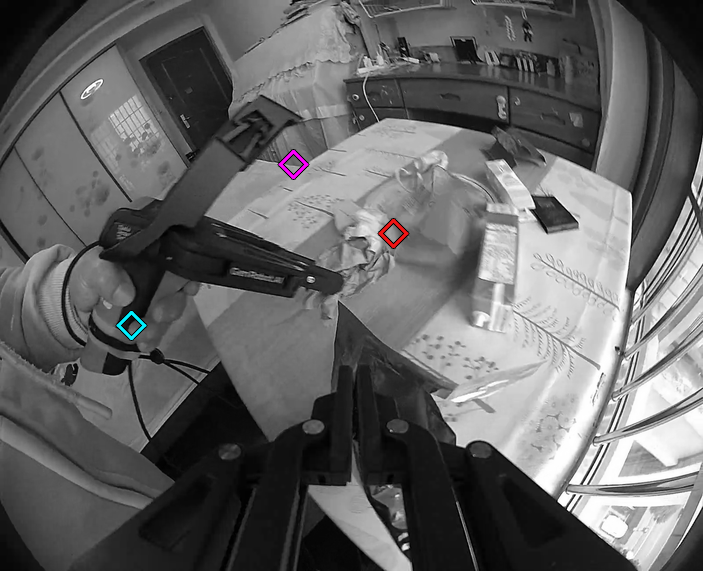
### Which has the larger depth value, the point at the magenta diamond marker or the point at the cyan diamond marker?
point at the magenta diamond marker

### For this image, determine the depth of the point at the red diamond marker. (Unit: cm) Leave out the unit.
32.0

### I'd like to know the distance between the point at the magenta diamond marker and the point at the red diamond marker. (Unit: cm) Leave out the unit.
172.8

